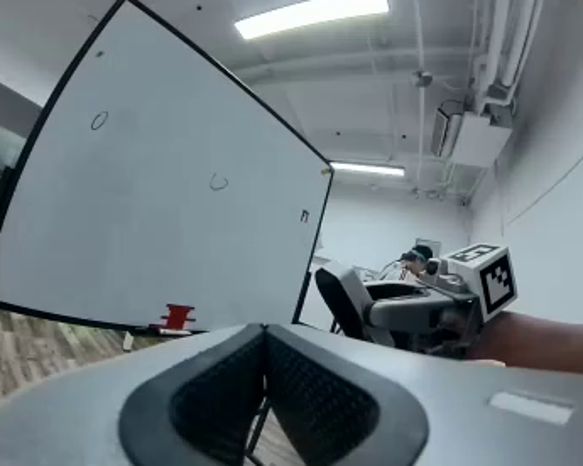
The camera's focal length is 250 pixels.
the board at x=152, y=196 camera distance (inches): 28.5
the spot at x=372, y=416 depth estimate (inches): 2.2
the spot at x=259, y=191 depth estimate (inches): 42.3
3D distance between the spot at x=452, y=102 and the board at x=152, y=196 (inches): 123.4
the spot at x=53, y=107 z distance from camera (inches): 17.6
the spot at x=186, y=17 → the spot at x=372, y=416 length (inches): 165.7
